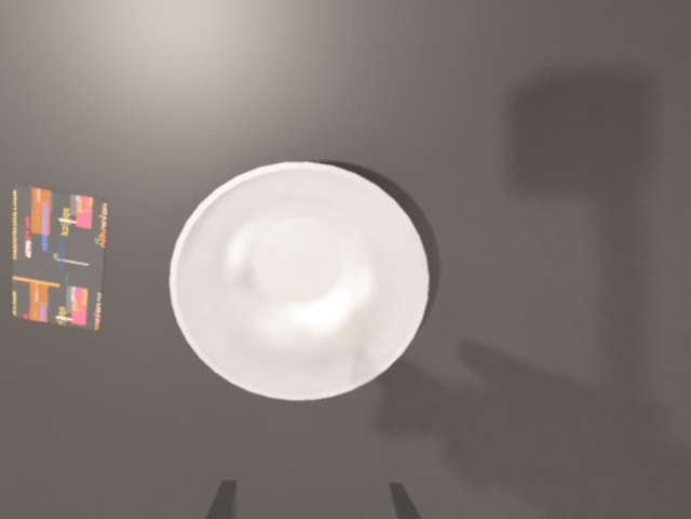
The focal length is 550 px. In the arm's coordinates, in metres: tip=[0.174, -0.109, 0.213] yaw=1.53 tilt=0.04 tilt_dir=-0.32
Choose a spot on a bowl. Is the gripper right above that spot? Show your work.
Bowl: at (299, 281)
Going straight down, the gripper lands at: (304, 258)
Gap right in the picture ≈ -0.002 m
Gap up in the picture ≈ -0.014 m
Picture right, in the arm's axes = (cos(yaw), sin(yaw)) = (cos(1.53), sin(1.53)) = (0.041, 0.999)
Picture up, in the arm's axes = (-sin(yaw), cos(yaw)) = (-0.999, 0.041)
Move = gap right × picture right + gap up × picture up = -0.002 × (0.041, 0.999) + (-0.014) × (-0.999, 0.041) = (0.014, -0.003) m
Target = tip + move = (0.174, -0.109) + (0.014, -0.003) = (0.188, -0.112) m
Length of the move = √(0.014² + (-0.003)²) = 0.014 m
Lined up (within 0.02 m)? 0.014 < 0.02, so yes
